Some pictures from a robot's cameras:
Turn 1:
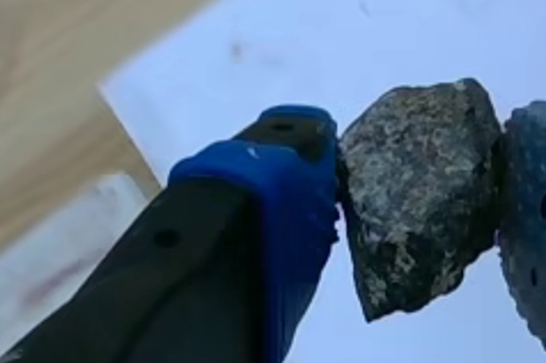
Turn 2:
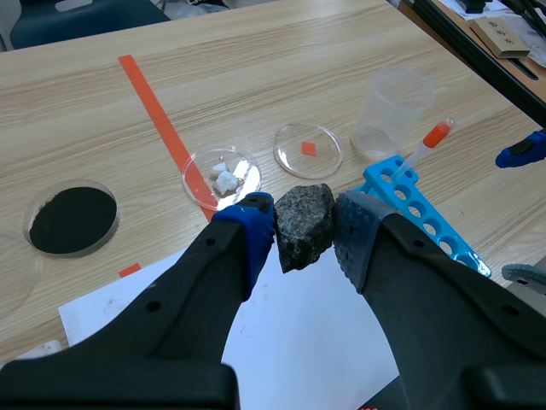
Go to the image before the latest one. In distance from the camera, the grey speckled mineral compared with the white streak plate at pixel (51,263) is closer.
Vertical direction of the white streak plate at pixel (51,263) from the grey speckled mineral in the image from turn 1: down
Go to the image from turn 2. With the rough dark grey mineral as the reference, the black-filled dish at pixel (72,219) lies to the left in the picture.
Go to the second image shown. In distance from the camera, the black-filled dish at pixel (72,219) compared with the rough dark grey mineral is farther.
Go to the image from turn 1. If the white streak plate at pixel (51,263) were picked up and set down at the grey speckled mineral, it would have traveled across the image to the right.
